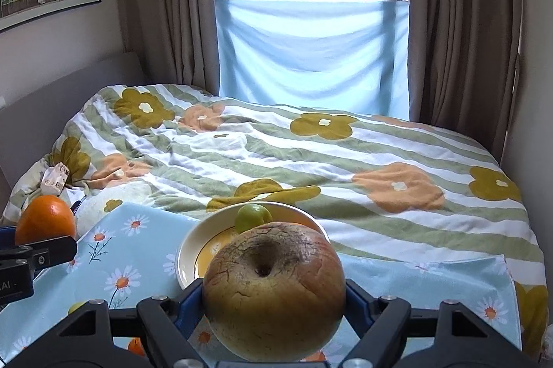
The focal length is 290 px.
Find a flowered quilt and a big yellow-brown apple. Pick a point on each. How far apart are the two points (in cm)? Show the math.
Flowered quilt: at (393, 189), depth ≈ 80.3 cm
Big yellow-brown apple: at (273, 291), depth ≈ 10.4 cm
Offset across the image ≈ 37.7 cm
Depth offset = 80.3 − 10.4 = 69.9 cm
Total distance = √(offset across the image² + depth offset²) = √(37.7² + 69.9²) = 79.4 cm
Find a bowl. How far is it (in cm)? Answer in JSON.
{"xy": [195, 253], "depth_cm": 39.7}
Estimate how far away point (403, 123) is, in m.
1.17
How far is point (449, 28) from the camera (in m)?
0.92
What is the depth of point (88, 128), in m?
1.07
